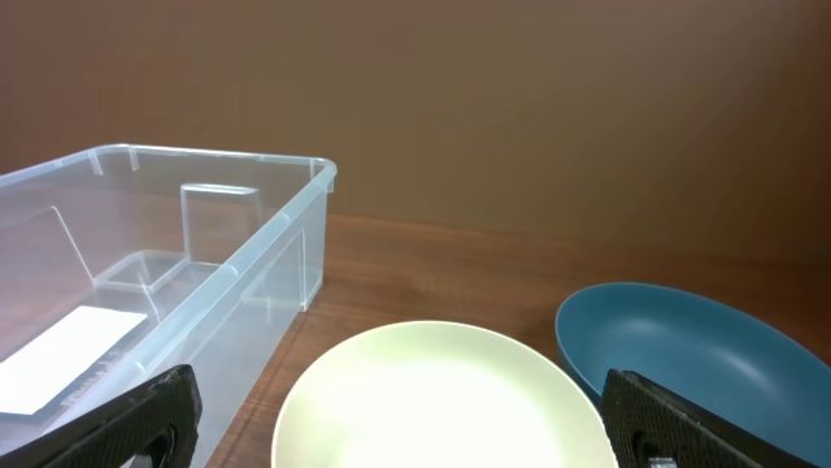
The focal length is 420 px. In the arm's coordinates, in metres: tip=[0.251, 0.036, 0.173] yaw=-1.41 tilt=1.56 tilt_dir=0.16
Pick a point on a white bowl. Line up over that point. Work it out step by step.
White bowl: at (431, 394)
Spot straight below the gripper: below the image
Gap right in the image ≈ 0.023 m
Gap up in the image ≈ 0.176 m
Image right, in the arm's axes = (cos(yaw), sin(yaw)) = (cos(-1.41), sin(-1.41)) = (0.160, -0.987)
Image up, in the arm's axes = (-sin(yaw), cos(yaw)) = (0.987, 0.160)
Move = gap right * image right + gap up * image up = 0.023 * (0.160, -0.987) + 0.176 * (0.987, 0.160) = (0.177, 0.005) m
Target = tip + move = (0.251, 0.036) + (0.177, 0.005) = (0.428, 0.041) m
Distance to move = sqrt(0.177^2 + 0.005^2) = 0.177 m
Lined up to begin with (within 0.02 m)? 0.177 >= 0.02, so no
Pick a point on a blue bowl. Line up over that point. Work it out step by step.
Blue bowl: at (653, 330)
Spot straight below the gripper: below the image
Gap right in the image ≈ 0.244 m
Gap up in the image ≈ 0.260 m
Image right, in the arm's axes = (cos(yaw), sin(yaw)) = (cos(-1.41), sin(-1.41)) = (0.160, -0.987)
Image up, in the arm's axes = (-sin(yaw), cos(yaw)) = (0.987, 0.160)
Move = gap right * image right + gap up * image up = 0.244 * (0.160, -0.987) + 0.260 * (0.987, 0.160) = (0.296, -0.199) m
Target = tip + move = (0.251, 0.036) + (0.296, -0.199) = (0.547, -0.163) m
Distance to move = sqrt(0.296^2 + (-0.199)^2) = 0.357 m
Lined up to begin with (within 0.02 m)? 0.357 >= 0.02, so no
